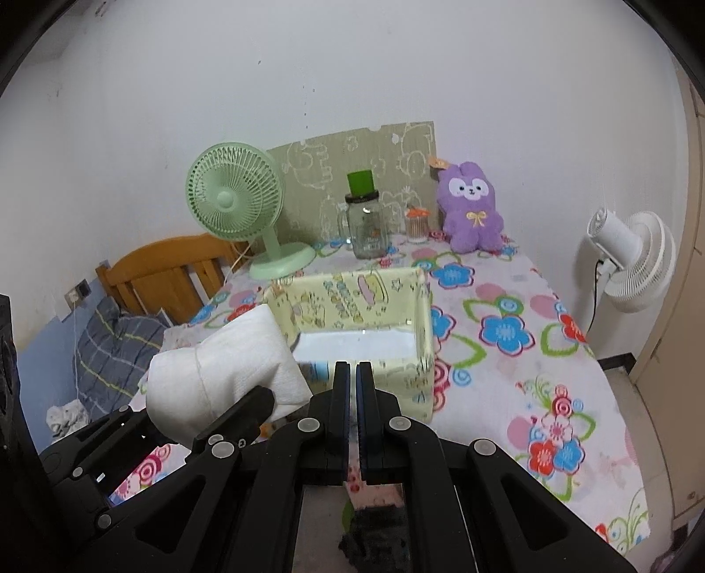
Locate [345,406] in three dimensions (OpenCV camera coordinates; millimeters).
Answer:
(-2, 35, 87)

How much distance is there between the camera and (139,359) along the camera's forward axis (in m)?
0.735

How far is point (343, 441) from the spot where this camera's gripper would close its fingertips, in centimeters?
5.7

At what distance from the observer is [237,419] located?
0.107m

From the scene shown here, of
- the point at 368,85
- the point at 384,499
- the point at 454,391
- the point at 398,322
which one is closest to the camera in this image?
the point at 384,499

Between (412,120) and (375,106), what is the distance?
0.092 meters

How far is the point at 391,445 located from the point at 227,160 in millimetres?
521

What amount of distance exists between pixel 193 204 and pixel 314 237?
0.345 meters

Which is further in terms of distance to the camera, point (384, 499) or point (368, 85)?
point (368, 85)

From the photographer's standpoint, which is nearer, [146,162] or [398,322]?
[398,322]

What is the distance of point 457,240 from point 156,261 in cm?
99.6

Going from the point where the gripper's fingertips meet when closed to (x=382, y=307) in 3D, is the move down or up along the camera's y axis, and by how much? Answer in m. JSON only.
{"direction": "up", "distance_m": 0.029}

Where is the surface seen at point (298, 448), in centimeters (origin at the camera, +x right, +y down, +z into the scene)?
(-1.5, 4.1, 6.7)

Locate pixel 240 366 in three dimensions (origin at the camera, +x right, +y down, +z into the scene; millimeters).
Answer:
(-56, 33, 128)

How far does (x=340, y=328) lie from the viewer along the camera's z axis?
0.371 meters

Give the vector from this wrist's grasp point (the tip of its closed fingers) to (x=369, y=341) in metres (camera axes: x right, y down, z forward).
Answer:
(0.024, 0.015, 0.222)

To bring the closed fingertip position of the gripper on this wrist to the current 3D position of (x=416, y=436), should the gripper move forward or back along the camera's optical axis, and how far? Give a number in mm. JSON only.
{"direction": "back", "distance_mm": 59}

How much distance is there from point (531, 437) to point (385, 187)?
0.604 meters

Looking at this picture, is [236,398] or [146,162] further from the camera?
[146,162]

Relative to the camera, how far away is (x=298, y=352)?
1.194 feet

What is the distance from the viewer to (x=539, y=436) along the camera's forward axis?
19.6 cm

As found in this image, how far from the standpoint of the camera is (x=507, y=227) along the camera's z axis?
61.9 centimetres

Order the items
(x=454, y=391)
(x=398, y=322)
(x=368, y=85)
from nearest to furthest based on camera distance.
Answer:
(x=454, y=391) → (x=398, y=322) → (x=368, y=85)

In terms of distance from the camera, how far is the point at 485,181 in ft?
1.672

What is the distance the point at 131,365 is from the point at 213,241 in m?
0.544

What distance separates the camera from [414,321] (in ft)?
1.123

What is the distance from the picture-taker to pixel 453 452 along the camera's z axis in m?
0.068
